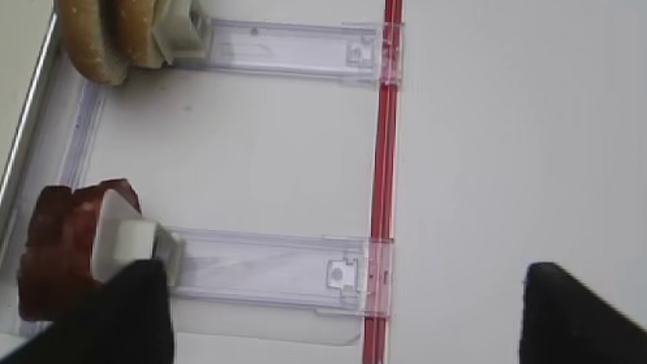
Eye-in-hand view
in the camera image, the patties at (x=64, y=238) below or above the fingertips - above
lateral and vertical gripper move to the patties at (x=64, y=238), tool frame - 0.115 m to the left, then 0.062 m down
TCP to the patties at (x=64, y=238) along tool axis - 0.131 m
